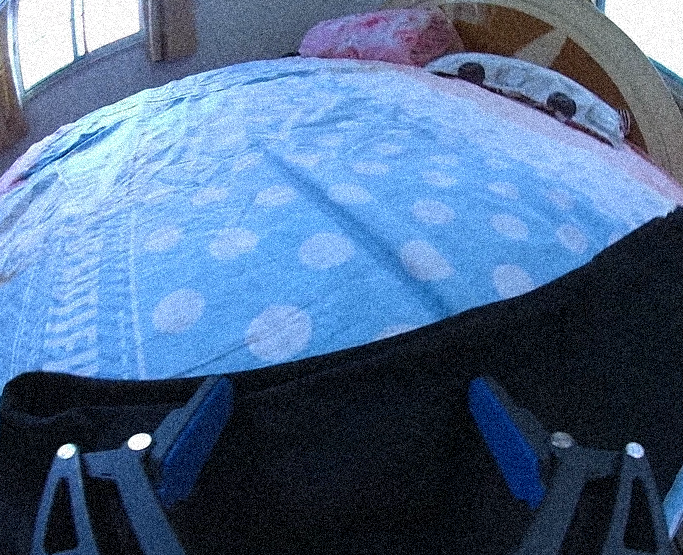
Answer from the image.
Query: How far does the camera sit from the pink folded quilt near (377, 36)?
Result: approximately 83.8 cm
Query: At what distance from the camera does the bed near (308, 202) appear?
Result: approximately 20.6 cm
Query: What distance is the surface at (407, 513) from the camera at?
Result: approximately 7.8 cm
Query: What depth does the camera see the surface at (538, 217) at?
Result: approximately 20.2 cm
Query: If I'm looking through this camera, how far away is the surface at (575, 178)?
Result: approximately 25.1 cm
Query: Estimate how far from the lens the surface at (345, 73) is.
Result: approximately 60.9 cm
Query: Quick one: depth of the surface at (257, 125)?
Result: approximately 32.1 cm
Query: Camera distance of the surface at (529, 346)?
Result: approximately 11.4 cm
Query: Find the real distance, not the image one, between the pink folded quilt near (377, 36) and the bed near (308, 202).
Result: approximately 106.1 cm
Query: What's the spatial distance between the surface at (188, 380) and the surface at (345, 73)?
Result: approximately 73.9 cm
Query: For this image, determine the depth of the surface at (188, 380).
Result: approximately 10.9 cm
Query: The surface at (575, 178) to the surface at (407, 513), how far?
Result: approximately 35.7 cm
